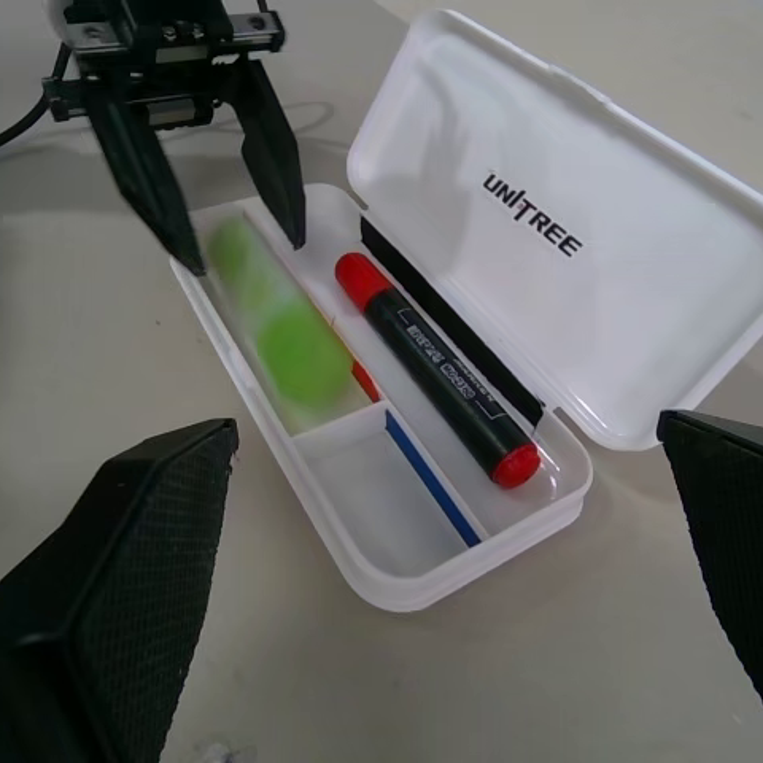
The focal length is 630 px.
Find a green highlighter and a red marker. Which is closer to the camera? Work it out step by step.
Green highlighter: pixel (302, 353), depth ≈ 24.0 cm
Red marker: pixel (499, 445), depth ≈ 20.3 cm
Comparison: 20.3 < 24.0
Answer: red marker
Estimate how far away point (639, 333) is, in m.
0.200
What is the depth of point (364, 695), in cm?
16.7
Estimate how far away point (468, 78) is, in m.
0.251
